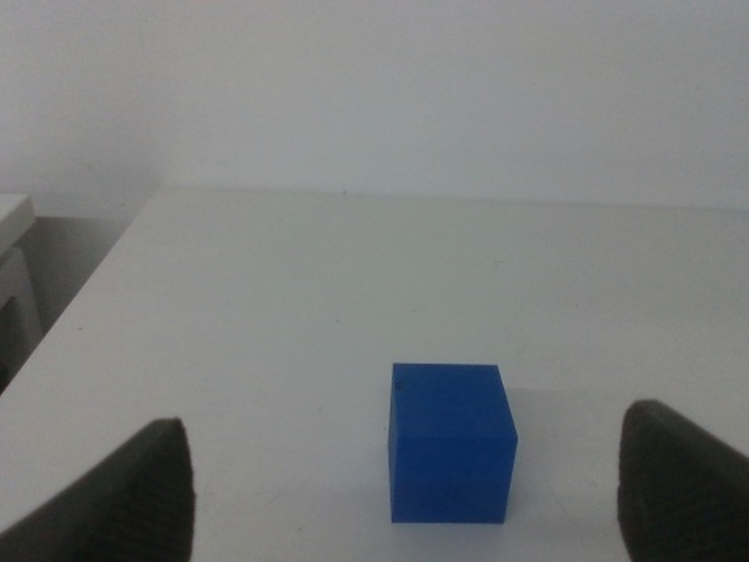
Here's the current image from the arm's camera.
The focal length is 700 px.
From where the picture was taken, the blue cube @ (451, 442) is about 28.6cm away.
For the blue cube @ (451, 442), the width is 5.3cm.
